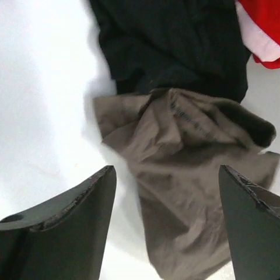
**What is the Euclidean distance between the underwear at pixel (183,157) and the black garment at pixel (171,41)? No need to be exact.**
11 cm.

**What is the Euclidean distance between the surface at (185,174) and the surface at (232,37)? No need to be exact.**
13 cm.

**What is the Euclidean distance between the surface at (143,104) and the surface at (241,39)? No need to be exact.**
10 cm.

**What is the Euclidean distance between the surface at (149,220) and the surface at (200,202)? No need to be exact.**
6 cm.

